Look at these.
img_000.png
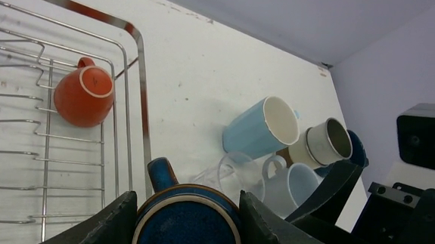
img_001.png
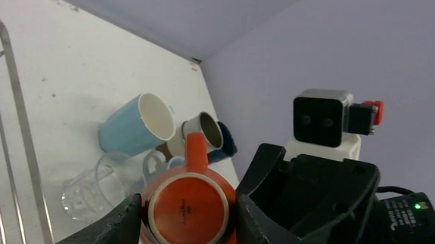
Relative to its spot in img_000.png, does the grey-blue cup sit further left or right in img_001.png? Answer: left
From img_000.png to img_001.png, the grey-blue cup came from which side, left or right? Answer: right
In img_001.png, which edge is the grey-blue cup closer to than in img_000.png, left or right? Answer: left
